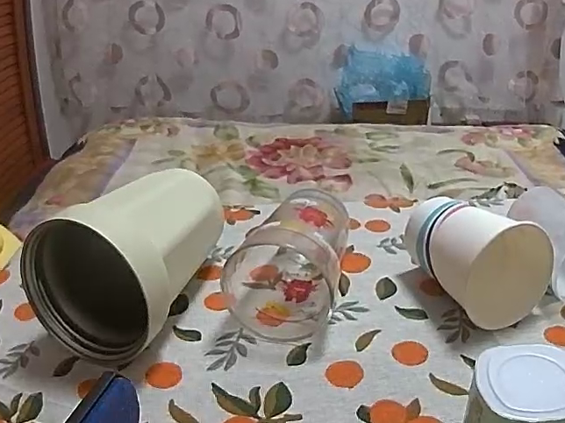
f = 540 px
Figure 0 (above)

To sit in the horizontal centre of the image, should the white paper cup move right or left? left
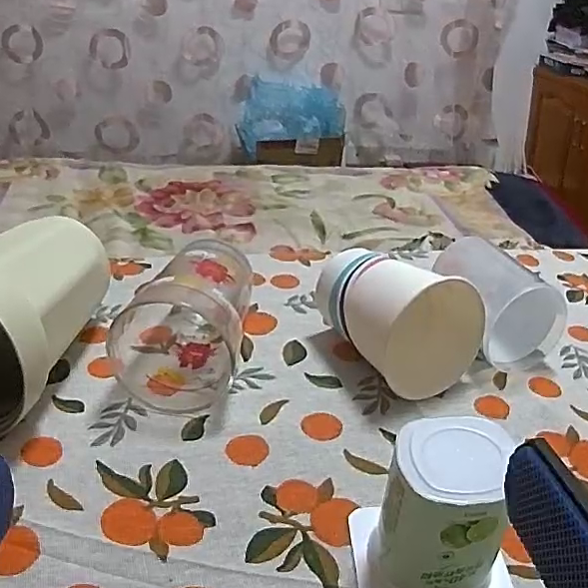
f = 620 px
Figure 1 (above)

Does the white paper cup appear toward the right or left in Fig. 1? right
